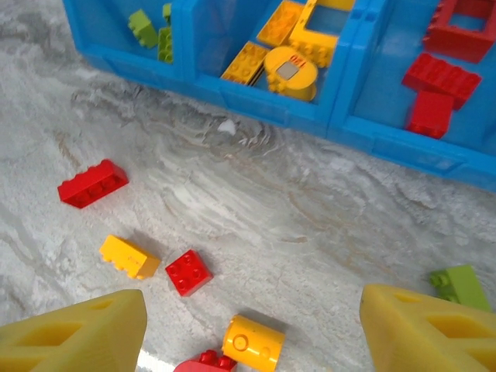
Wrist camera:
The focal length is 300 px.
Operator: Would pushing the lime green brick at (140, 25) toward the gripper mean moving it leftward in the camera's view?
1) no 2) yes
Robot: 1
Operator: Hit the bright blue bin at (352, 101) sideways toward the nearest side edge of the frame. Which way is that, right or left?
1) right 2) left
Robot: 1
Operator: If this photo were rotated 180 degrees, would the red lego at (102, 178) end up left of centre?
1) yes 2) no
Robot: 2
